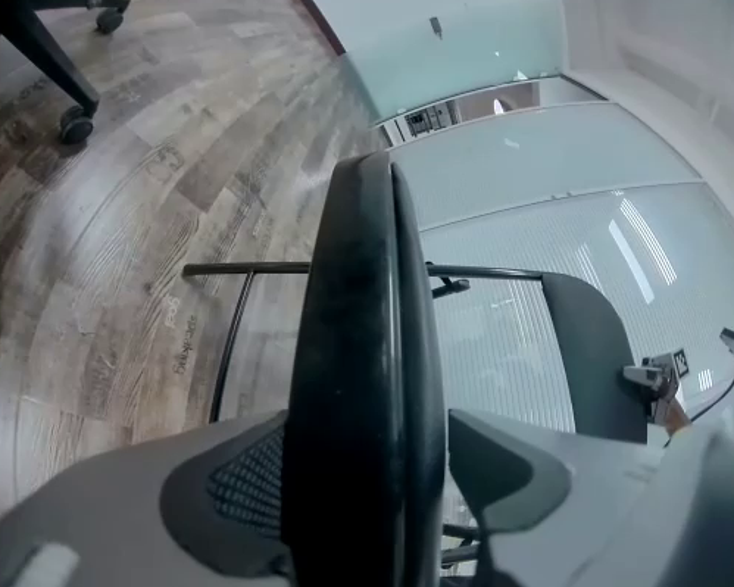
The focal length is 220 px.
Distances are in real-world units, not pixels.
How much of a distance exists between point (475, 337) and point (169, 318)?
36.22 inches

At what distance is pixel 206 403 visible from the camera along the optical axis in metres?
0.346

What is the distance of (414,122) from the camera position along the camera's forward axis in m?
2.305

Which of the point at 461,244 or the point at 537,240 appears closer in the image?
the point at 537,240

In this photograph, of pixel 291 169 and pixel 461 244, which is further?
pixel 461 244

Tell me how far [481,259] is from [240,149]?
0.989 metres

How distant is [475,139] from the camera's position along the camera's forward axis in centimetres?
126.2

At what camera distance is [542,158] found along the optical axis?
0.933 metres

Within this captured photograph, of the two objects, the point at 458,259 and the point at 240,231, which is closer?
the point at 240,231

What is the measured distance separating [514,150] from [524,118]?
1.462 ft

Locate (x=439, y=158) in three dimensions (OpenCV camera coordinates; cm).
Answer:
(48.7, -94.0, 135.7)

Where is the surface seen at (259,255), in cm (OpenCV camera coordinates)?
(-28.9, -10.5, 56.4)

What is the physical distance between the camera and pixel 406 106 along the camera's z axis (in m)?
1.973

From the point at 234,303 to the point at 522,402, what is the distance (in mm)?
902

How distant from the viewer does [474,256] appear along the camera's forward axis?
0.930m

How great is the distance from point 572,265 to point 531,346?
0.378 metres

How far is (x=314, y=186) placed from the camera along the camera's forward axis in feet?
2.876

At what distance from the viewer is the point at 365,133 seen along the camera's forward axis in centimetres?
175.5

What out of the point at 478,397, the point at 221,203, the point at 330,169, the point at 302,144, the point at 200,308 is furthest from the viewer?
the point at 330,169

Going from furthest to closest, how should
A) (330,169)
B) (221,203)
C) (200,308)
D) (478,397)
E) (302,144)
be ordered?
1. (330,169)
2. (302,144)
3. (478,397)
4. (221,203)
5. (200,308)

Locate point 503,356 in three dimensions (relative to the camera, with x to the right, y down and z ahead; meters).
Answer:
(0.492, 0.225, 0.696)

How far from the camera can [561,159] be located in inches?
34.05

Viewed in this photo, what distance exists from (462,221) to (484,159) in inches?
20.50
